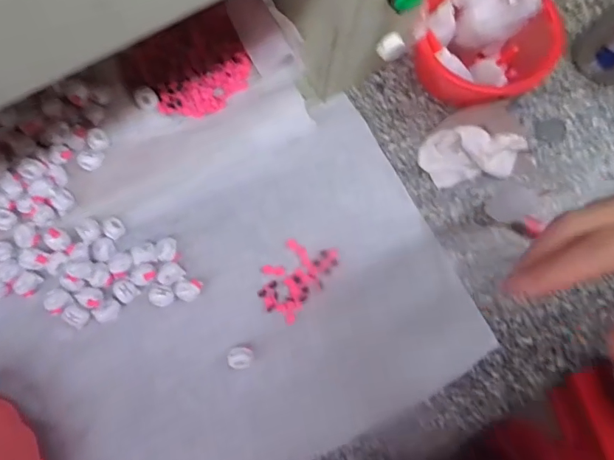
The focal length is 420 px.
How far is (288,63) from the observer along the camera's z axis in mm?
454

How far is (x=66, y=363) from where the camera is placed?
0.402m

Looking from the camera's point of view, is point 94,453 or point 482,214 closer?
point 94,453

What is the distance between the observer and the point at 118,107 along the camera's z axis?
43.6cm

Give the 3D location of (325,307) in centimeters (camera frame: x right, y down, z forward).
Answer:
(1.8, 8.2, 44.0)

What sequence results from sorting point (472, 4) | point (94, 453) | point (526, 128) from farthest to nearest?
point (526, 128), point (472, 4), point (94, 453)

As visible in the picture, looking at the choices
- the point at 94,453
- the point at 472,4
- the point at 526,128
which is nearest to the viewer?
the point at 94,453

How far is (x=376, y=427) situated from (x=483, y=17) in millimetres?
429

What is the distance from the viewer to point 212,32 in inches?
18.48

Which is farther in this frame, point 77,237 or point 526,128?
point 526,128

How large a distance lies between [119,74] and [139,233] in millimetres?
176

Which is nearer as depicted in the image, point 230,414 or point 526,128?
point 230,414

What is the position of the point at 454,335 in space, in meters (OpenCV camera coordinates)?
(0.154, 0.111, 0.447)

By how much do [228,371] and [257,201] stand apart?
18.2 centimetres

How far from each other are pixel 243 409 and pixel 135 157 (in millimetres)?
287

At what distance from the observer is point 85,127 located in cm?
43.0

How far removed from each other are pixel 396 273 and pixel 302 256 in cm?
10.3

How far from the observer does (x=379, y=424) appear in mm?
421

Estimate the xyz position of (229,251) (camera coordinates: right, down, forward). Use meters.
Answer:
(-0.084, 0.024, 0.446)

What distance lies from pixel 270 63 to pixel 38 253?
0.314m

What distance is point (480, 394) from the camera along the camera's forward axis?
1.434 feet

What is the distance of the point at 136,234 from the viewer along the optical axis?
429 mm

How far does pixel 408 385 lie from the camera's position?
1.415 feet
